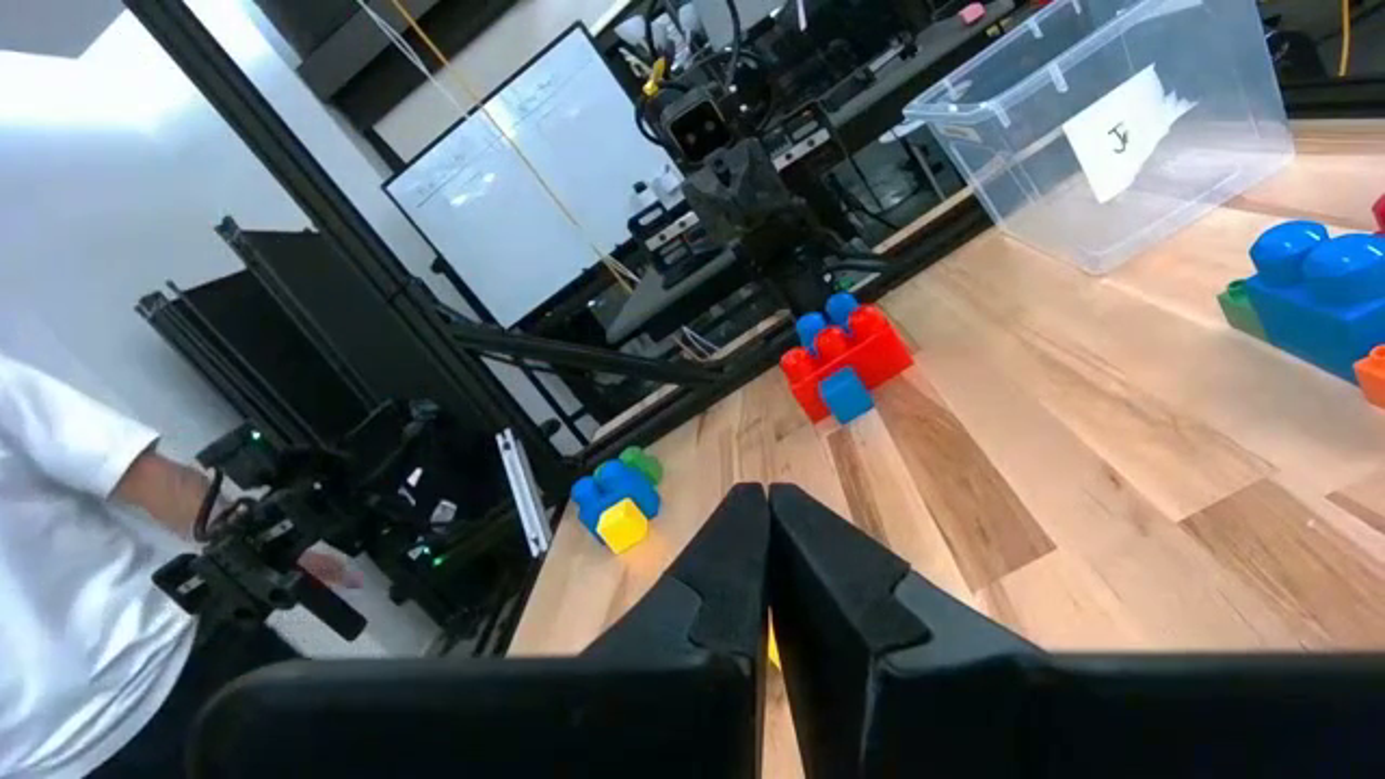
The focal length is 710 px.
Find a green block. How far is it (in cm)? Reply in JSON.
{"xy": [1238, 312], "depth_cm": 35.4}
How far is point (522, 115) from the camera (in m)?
3.255
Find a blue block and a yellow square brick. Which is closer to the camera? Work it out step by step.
Blue block: at (1314, 288), depth ≈ 29.4 cm
Yellow square brick: at (622, 526), depth ≈ 59.6 cm
Depths: 29.4 < 59.6
Answer: blue block
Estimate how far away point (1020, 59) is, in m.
0.620
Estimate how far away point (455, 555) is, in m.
0.878
